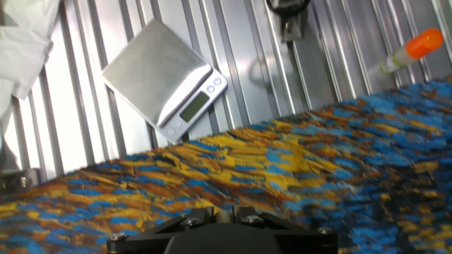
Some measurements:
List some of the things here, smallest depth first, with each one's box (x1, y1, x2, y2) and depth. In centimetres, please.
orange capped tube: [375, 28, 444, 78]; 29.6 cm
silver digital scale: [102, 20, 227, 143]; 38.8 cm
white plastic bag: [0, 0, 59, 118]; 40.5 cm

